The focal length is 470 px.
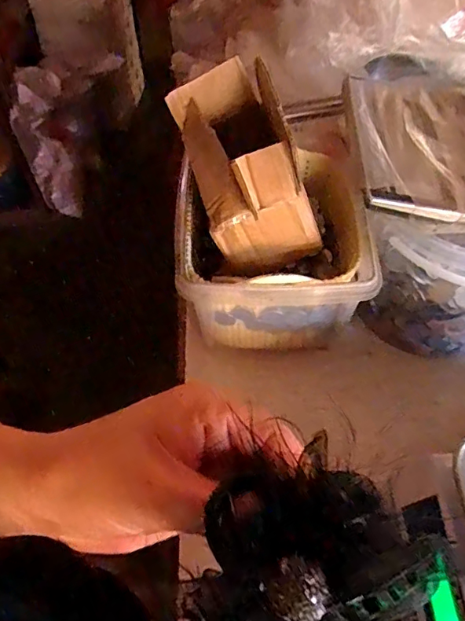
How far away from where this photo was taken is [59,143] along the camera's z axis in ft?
6.502

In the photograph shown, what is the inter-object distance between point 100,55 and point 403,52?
1.885m

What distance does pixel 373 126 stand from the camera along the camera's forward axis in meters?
0.341

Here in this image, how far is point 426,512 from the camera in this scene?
1.000ft

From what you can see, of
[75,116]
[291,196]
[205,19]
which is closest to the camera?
[291,196]

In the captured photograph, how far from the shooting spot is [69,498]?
0.180 metres

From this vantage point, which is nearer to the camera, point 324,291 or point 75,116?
point 324,291

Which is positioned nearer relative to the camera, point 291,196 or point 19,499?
point 19,499

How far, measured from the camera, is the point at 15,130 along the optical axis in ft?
6.058

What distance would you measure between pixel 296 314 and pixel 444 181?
5.73 inches

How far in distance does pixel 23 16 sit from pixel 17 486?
1.952 metres

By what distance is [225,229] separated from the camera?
0.366 meters

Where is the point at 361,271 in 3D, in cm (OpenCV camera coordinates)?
(10.2, -3.1, 36.9)

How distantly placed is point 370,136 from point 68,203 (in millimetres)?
2009

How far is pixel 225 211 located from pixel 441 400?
26.1cm

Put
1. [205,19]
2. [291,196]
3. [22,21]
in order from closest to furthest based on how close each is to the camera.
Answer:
1. [291,196]
2. [205,19]
3. [22,21]

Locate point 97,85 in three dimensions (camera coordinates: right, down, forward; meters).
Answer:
(-0.585, -0.971, 2.027)

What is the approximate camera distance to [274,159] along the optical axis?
0.341 metres

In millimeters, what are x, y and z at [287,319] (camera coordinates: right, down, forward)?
(46, 8, 392)

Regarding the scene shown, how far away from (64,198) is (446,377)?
6.615 ft

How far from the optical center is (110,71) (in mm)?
2055

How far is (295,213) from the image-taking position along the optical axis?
36.4 centimetres

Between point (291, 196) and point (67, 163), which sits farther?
point (67, 163)
